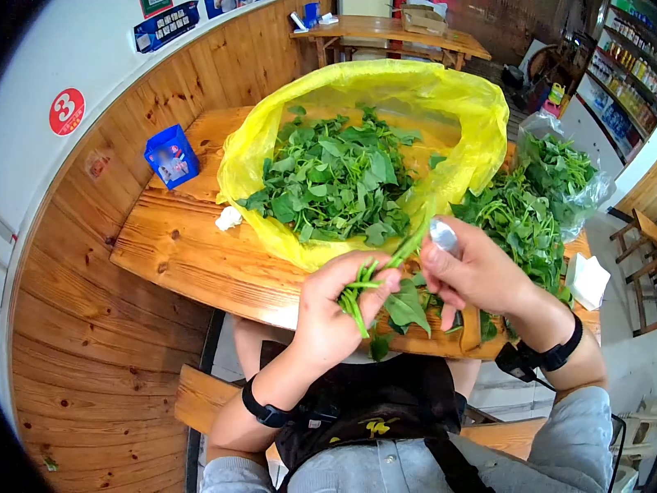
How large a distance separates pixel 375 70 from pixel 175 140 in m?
0.445

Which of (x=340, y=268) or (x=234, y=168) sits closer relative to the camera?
(x=340, y=268)

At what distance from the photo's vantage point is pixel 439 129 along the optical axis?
54.7cm

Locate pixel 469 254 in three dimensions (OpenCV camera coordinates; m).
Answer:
(0.121, 0.007, 0.194)

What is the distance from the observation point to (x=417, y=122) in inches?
22.49

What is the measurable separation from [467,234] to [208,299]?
1.359 feet

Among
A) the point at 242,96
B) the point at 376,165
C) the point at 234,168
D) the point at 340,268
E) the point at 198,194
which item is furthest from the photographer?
the point at 242,96

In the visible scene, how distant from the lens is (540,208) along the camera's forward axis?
1.045 feet

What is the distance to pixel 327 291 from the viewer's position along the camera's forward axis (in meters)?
0.200

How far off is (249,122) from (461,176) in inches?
15.72

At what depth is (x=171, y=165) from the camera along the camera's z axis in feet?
1.591

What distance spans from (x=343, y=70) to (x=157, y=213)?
527mm

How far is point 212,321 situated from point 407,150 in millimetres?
1052

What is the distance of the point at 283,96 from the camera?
1.337ft

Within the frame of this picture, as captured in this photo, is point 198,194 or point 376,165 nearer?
point 376,165

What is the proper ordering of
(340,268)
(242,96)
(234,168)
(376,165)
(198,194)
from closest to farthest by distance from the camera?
(340,268) → (376,165) → (234,168) → (198,194) → (242,96)

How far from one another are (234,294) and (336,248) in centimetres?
19.4

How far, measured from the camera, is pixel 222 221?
0.442 metres

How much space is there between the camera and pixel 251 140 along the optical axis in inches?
17.87

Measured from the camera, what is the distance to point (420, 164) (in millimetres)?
502

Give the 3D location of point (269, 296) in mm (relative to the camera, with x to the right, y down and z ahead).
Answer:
(-99, 83, 406)

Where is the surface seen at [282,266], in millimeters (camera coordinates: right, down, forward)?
(-79, 35, 429)

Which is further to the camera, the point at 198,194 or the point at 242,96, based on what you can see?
the point at 242,96
